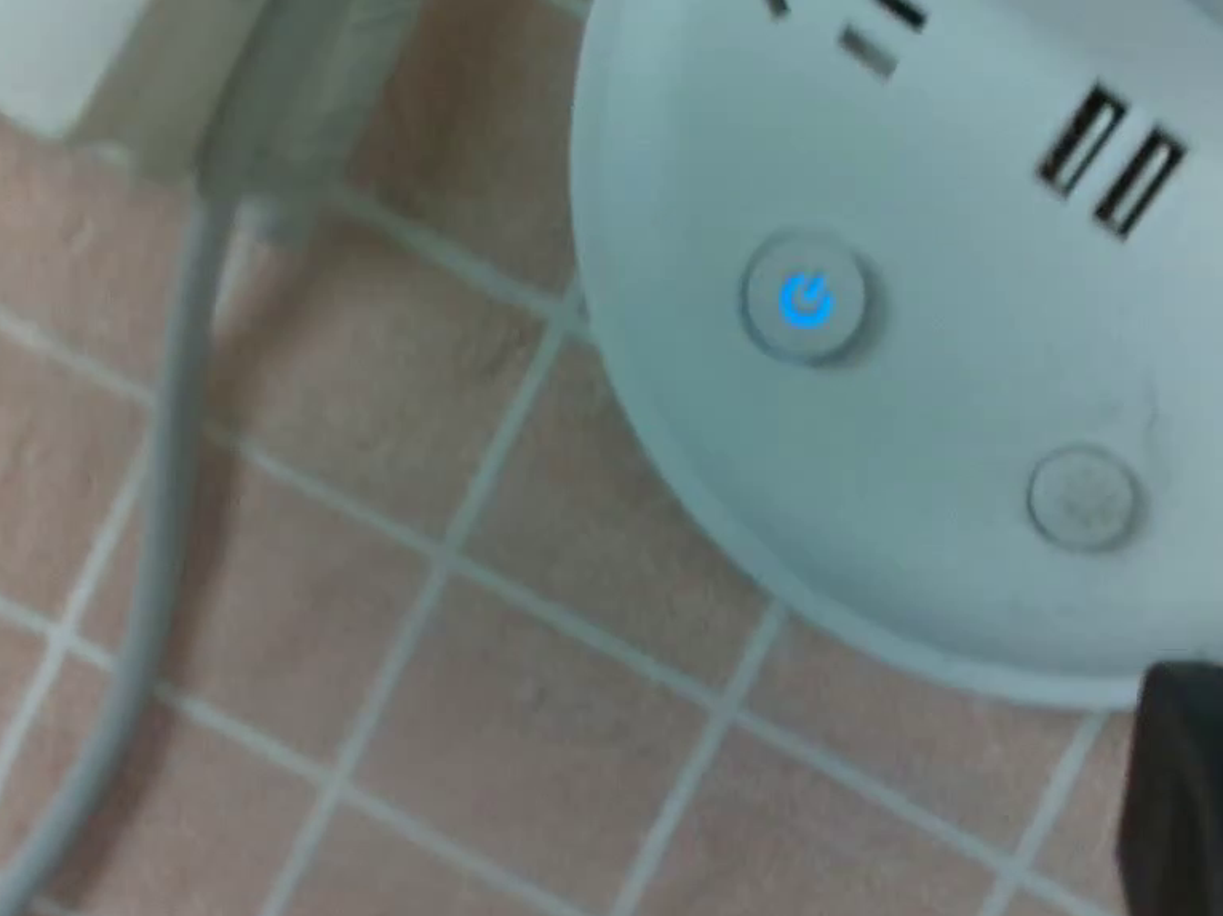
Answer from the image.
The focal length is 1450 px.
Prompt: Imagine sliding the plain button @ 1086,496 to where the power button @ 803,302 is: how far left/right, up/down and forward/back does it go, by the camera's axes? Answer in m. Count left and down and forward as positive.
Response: [0.035, -0.024, 0.000]

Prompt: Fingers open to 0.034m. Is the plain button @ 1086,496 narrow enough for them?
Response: Yes.

